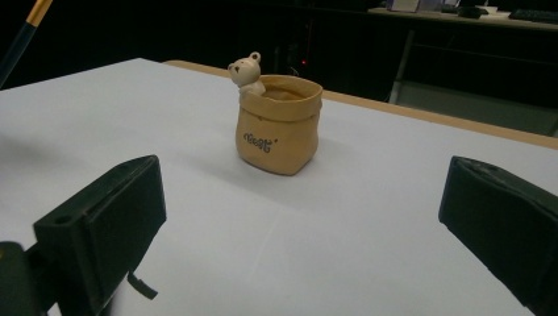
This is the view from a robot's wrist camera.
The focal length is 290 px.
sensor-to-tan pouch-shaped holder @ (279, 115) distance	9.6 inches
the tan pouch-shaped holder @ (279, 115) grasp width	2.9 inches
